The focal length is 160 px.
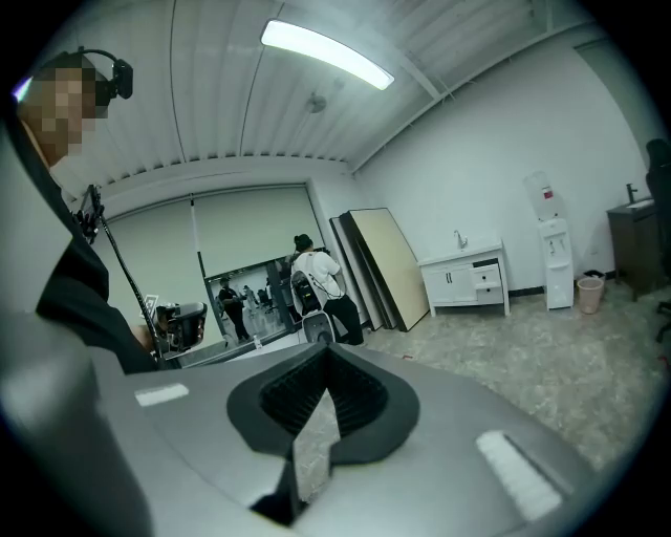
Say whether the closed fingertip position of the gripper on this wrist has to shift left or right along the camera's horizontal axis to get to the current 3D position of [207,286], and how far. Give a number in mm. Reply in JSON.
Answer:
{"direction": "left", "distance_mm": 1524}

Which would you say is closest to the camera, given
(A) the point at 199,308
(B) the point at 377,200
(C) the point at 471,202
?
(A) the point at 199,308

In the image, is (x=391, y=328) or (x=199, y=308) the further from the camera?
(x=391, y=328)

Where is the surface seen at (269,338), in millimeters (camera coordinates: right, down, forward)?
(-846, 988, 1975)

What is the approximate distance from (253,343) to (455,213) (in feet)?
10.534

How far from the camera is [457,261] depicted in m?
1.560

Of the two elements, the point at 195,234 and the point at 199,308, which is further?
the point at 195,234

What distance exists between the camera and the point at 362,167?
2796 mm

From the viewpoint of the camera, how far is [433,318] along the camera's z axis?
192.3 cm

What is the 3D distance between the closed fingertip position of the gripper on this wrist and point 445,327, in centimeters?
212.6

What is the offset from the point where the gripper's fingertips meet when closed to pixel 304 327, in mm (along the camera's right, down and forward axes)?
(-281, 597, 1482)

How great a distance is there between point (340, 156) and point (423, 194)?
1604 millimetres

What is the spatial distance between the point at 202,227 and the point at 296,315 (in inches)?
69.09

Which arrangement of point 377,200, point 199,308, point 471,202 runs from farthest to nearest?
point 377,200, point 471,202, point 199,308

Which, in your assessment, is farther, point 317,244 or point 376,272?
point 317,244

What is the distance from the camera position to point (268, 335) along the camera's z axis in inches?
79.59

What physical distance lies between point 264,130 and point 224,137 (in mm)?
491

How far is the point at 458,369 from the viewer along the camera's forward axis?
951 millimetres

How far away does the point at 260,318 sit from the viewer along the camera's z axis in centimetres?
200.4

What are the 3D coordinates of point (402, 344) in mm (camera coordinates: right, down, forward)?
(817, 920, 1655)

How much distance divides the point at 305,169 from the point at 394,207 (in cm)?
162.8

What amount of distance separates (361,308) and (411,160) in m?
2.432

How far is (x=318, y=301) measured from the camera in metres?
1.574

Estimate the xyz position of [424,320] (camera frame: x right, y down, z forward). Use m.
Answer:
(1.287, 0.765, 1.976)

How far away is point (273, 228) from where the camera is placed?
7.193ft

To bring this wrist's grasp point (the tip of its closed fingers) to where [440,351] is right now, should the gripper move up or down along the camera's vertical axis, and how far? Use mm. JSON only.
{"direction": "down", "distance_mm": 788}

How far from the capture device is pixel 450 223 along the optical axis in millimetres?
1893
